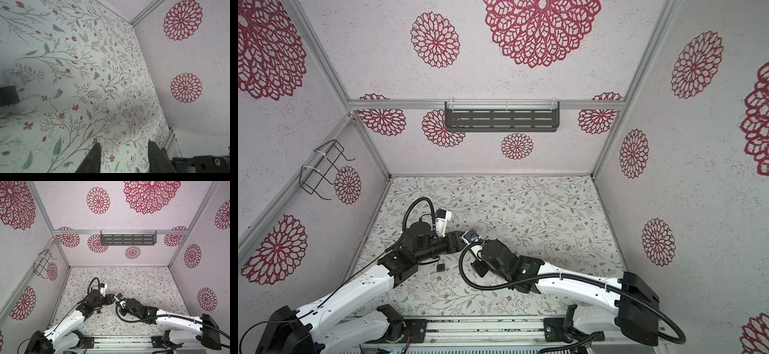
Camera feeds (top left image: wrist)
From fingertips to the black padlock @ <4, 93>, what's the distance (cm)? The distance separating the black padlock @ <4, 93> from the fingertips is 22.4 cm.
